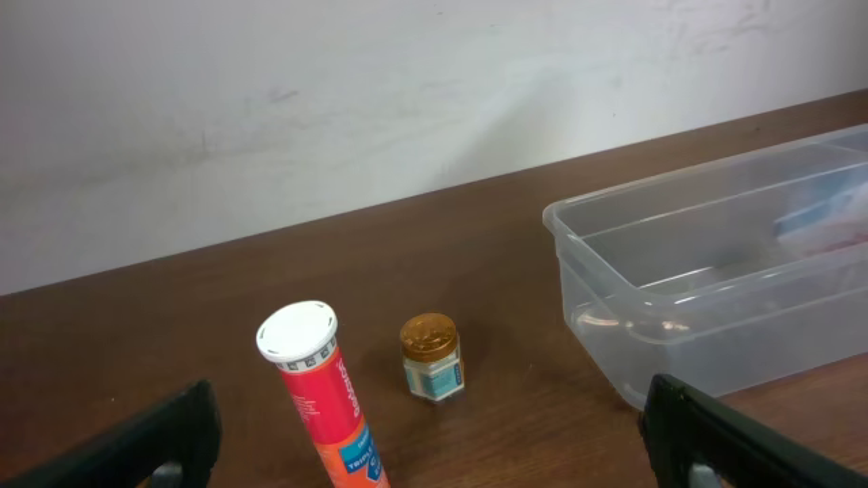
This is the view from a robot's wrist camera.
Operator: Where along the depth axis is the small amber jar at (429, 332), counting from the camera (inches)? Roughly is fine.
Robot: 12 in.
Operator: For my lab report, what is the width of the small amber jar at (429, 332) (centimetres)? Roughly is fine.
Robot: 4 cm.
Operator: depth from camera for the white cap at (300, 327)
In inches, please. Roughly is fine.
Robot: 7 in.
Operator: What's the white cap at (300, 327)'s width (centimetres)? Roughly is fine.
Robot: 3 cm.
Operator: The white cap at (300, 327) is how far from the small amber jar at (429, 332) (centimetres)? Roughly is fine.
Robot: 13 cm.
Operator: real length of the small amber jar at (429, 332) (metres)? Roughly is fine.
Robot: 0.06 m.
